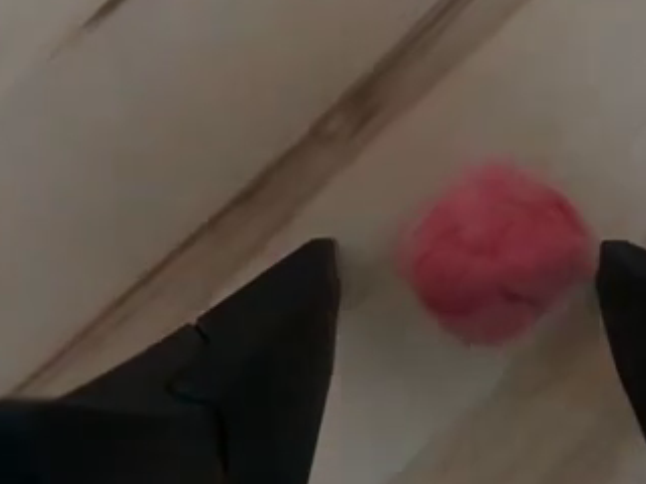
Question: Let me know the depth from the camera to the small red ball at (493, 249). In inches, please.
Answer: approx. 4.2 inches

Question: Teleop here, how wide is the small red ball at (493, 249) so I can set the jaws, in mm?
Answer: approx. 29 millimetres

